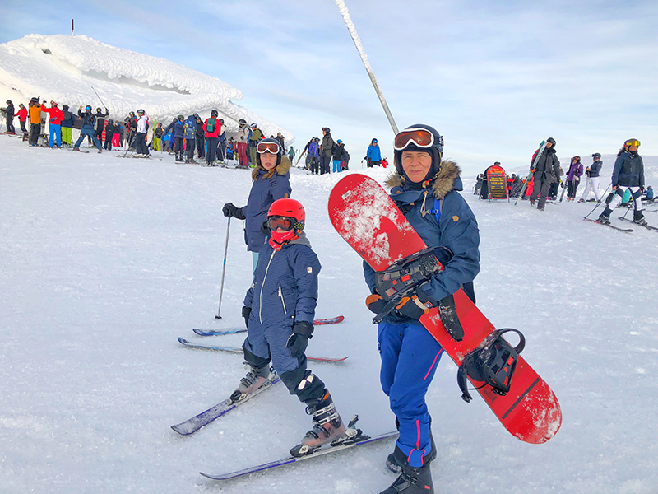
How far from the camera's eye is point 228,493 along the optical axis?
218cm

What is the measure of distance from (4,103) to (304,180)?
20709 mm

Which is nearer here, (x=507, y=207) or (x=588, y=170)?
(x=507, y=207)

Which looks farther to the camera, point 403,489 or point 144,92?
point 144,92

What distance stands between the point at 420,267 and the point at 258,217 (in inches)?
96.8

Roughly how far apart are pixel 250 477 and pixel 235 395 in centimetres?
78

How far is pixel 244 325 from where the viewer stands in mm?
4570

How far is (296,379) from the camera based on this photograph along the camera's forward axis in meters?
2.55

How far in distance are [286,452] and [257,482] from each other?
0.32 m

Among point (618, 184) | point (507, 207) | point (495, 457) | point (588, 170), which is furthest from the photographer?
point (588, 170)

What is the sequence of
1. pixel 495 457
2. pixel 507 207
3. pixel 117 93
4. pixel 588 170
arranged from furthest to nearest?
pixel 117 93 > pixel 588 170 > pixel 507 207 > pixel 495 457

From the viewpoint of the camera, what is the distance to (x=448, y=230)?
82.6 inches

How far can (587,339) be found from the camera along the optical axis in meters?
4.32

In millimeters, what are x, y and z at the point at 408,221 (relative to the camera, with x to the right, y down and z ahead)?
(447, -141, 2299)

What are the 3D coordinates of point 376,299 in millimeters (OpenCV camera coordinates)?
(259, 286, 2240)

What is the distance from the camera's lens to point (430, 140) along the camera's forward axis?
220 cm

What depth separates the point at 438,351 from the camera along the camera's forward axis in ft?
7.15

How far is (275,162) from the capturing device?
4.24m

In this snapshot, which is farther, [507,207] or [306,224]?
[507,207]

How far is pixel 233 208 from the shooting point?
14.1 ft

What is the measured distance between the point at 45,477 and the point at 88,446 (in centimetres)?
28

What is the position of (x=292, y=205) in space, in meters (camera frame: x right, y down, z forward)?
(-0.24, -0.28, 2.72)

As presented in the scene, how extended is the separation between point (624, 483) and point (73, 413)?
335 centimetres
